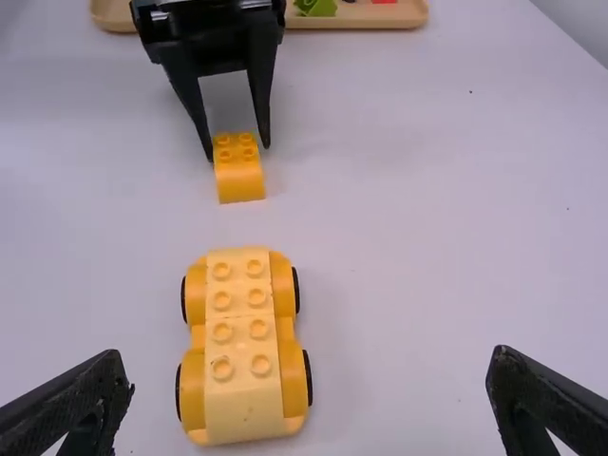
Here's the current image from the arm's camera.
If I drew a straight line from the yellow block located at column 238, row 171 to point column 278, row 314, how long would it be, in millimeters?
About 105 millimeters

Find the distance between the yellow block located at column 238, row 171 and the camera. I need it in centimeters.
About 24.9 centimeters

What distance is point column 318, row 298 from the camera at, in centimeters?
About 22.3 centimeters

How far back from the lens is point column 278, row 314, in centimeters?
About 19.3 centimeters

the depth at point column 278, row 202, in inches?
About 10.4 inches

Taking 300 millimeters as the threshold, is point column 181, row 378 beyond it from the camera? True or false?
False

